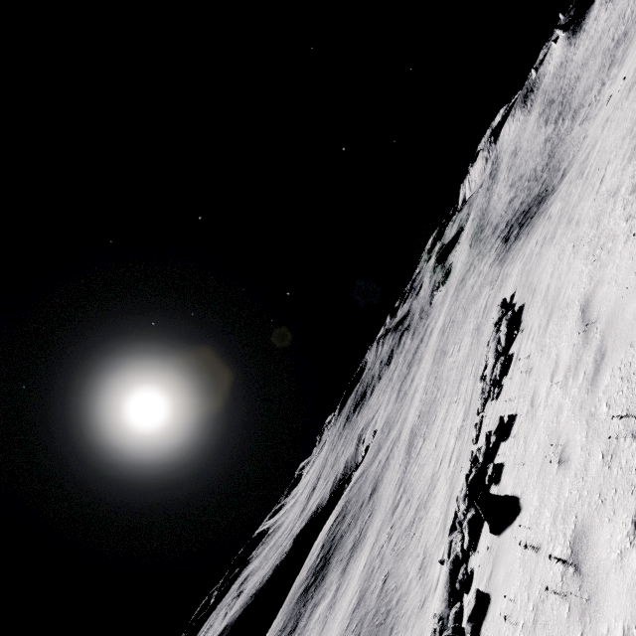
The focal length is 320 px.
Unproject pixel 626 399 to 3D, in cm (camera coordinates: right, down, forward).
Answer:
(298, 79, 308)

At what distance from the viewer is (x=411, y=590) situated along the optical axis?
60.9 feet

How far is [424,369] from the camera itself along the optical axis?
204 ft

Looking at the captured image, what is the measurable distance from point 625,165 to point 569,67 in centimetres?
9451

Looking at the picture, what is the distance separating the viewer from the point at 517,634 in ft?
12.0

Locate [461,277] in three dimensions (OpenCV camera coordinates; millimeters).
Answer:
(34403, -9642, 76188)

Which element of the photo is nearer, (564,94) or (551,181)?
(551,181)

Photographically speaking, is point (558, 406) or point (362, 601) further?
point (362, 601)

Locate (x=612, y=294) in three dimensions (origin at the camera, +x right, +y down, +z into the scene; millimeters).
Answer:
(4061, -322, 4383)

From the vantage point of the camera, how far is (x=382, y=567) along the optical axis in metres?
25.2

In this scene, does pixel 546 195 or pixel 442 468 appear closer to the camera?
pixel 442 468

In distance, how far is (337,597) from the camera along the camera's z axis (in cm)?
3766

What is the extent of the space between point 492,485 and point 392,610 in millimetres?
18688

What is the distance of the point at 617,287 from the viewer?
4293mm

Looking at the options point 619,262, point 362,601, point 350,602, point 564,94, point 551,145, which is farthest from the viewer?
point 564,94

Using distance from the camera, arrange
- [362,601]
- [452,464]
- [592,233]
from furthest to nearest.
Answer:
[362,601] > [452,464] > [592,233]

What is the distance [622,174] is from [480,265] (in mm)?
48317

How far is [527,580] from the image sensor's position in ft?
12.8

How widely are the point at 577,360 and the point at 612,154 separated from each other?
290 inches

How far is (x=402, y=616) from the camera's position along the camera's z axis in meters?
18.0

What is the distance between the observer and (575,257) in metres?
7.39

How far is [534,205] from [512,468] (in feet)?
141

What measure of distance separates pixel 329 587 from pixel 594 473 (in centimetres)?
5490
